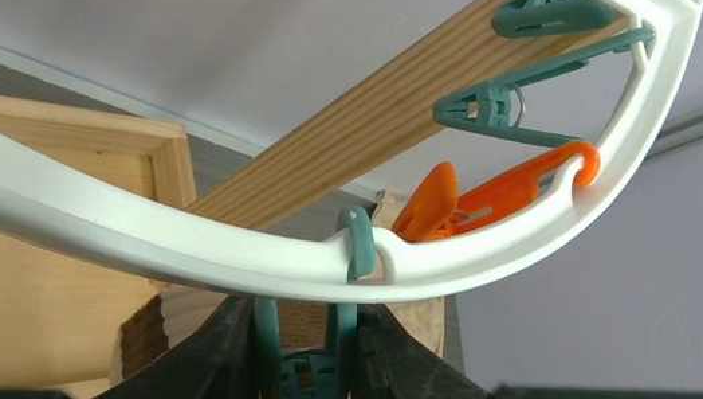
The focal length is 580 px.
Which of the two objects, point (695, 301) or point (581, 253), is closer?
point (695, 301)

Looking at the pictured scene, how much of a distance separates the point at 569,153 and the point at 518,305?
2.230ft

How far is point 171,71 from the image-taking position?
22.30 inches

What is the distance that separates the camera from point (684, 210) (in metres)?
0.695

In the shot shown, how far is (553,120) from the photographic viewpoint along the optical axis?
70.0cm

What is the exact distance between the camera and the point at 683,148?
717 mm

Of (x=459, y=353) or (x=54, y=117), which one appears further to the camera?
(x=459, y=353)

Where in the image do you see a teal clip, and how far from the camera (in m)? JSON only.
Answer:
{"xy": [303, 391], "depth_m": 0.119}

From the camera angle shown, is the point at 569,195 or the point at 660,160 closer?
the point at 569,195

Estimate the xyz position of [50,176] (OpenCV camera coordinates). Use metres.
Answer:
(-0.042, -0.003, 0.077)

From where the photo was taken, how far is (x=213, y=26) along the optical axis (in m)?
0.520

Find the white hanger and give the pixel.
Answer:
(78, 226)

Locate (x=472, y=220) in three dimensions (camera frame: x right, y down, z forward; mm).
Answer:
(29, 5, 145)

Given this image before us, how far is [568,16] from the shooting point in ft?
0.793

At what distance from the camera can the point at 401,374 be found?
0.288ft

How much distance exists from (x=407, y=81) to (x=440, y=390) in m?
0.254

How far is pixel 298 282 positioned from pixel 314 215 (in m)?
0.597

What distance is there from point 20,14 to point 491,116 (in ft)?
1.471

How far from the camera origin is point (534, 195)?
152mm
